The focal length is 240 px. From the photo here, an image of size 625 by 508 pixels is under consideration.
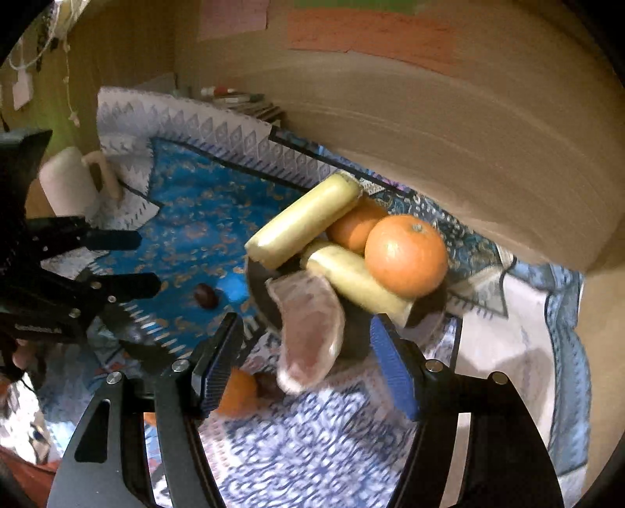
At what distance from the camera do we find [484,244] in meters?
0.232

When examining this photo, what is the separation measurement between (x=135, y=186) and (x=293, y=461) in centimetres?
38.8

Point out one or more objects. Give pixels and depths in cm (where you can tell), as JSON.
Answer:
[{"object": "dark plate", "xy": [257, 289], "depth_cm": 19.9}, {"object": "loose tangerine", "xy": [236, 393], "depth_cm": 12.9}, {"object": "wooden holder", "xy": [70, 183]}, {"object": "pinkish pomelo wedge", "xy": [312, 328], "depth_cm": 15.8}, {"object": "dark date", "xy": [205, 295], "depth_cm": 19.9}]

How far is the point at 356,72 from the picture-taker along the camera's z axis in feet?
0.713

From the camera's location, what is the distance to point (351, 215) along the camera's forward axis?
0.677 ft

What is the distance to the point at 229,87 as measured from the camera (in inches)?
12.04

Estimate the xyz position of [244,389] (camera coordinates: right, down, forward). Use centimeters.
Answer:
(-3.9, 8.2, 13.3)

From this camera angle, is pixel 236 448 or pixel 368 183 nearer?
pixel 236 448

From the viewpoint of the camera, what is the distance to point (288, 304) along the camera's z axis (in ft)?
0.588

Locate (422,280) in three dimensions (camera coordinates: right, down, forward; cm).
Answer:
(7.7, 1.4, 14.5)

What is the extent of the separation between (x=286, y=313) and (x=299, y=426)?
8.6 cm

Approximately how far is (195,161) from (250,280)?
0.549ft

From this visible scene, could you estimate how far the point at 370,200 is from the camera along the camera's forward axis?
221 millimetres

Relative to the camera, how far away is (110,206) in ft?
0.933

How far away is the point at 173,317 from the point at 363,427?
18.3 cm

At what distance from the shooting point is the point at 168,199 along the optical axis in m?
0.294

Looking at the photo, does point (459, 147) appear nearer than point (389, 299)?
No
